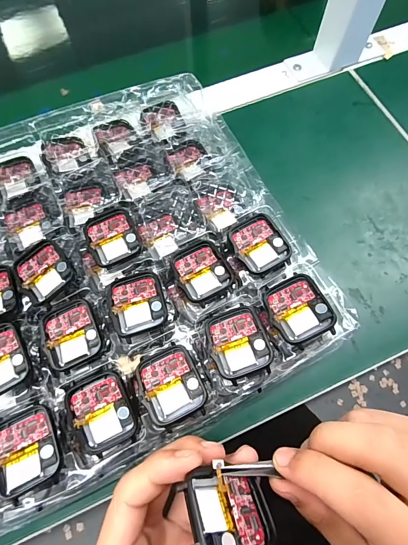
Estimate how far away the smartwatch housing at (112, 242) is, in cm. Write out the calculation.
Edges: (102, 213), (121, 263)
True size ≈ 4.2 cm
Size in pixels = √((121 − 102)² + (263 − 213)²) = 53 px
Focal length ≈ 310 px
Depth = focal length × true size / size in pixels = 310 × 4.2 / 53 = 24.6 cm
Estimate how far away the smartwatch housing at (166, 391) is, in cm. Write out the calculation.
Edges: (152, 355), (182, 420)
True size ≈ 4.6 cm
Size in pixels = √((182 − 152)² + (420 − 355)²) = 72 px
Depth = focal length × true size / size in pixels = 310 × 4.6 / 72 = 19.8 cm
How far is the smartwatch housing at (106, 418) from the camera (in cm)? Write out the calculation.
Edges: (88, 380), (114, 446)
True size ≈ 4.5 cm
Size in pixels = √((114 − 88)² + (446 − 380)²) = 71 px
Depth = focal length × true size / size in pixels = 310 × 4.5 / 71 = 19.6 cm
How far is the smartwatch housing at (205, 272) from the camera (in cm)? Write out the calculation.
Edges: (185, 248), (215, 296)
True size ≈ 4.2 cm
Size in pixels = √((215 − 185)² + (296 − 248)²) = 57 px
Depth = focal length × true size / size in pixels = 310 × 4.2 / 57 = 22.8 cm
